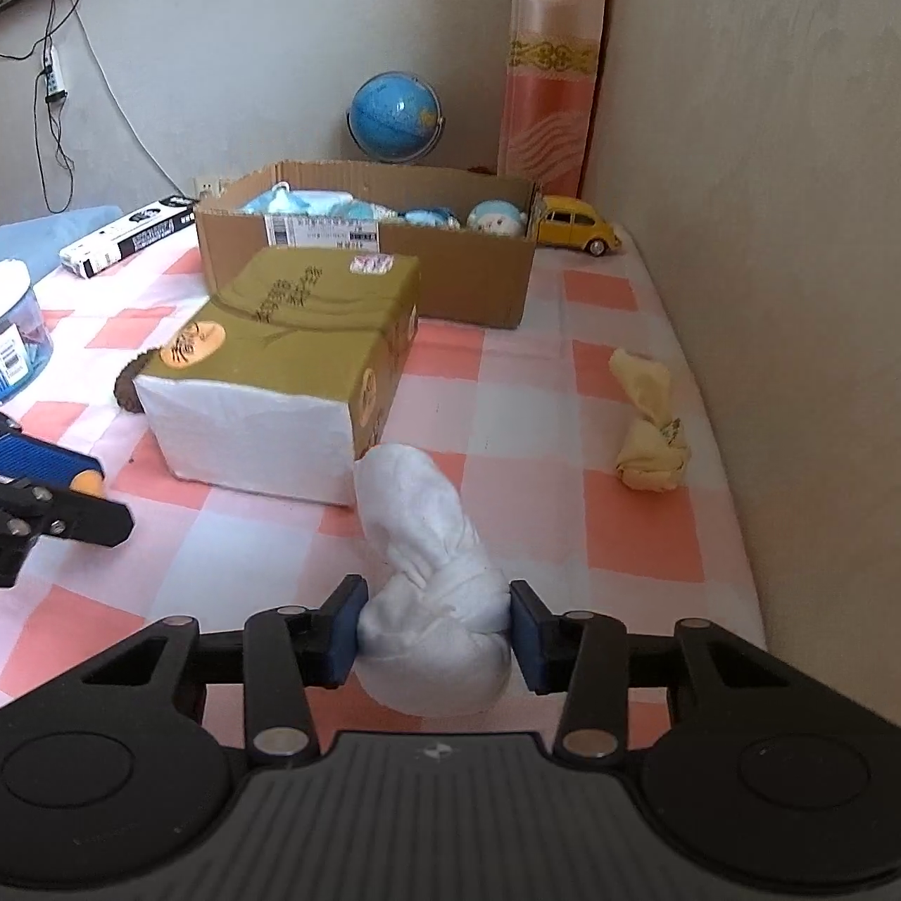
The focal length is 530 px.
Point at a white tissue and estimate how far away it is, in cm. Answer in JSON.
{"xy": [433, 648], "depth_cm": 11.5}
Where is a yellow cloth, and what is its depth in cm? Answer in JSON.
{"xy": [652, 457], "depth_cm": 22.2}
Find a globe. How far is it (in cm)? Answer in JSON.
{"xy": [394, 117], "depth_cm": 90.6}
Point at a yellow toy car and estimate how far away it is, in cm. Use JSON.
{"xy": [570, 222], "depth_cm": 41.8}
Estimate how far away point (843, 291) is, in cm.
15.9
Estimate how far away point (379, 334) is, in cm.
21.2
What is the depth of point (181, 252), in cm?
41.1
